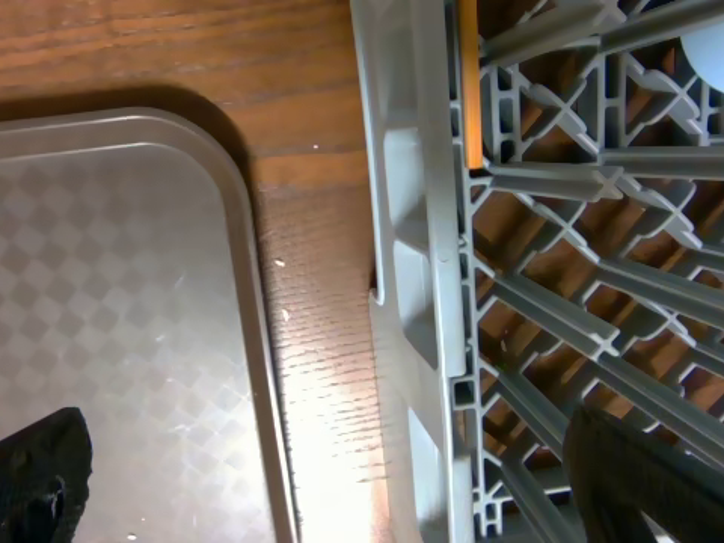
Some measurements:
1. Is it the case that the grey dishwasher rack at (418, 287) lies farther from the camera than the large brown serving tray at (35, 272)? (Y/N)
N
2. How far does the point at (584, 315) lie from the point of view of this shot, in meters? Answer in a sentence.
Looking through the camera, the point at (584, 315) is about 0.183 m away.
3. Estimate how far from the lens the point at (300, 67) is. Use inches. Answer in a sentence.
The z-distance from the camera to the point at (300, 67) is 8.8 in.
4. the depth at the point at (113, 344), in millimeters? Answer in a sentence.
The point at (113, 344) has a depth from the camera of 237 mm.
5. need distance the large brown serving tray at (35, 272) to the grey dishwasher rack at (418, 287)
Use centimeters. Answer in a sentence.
A string stretched from the large brown serving tray at (35, 272) to the grey dishwasher rack at (418, 287) would measure 18.5 cm.
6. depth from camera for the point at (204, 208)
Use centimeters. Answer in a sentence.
The estimated depth of the point at (204, 208) from the camera is 22.9 cm.
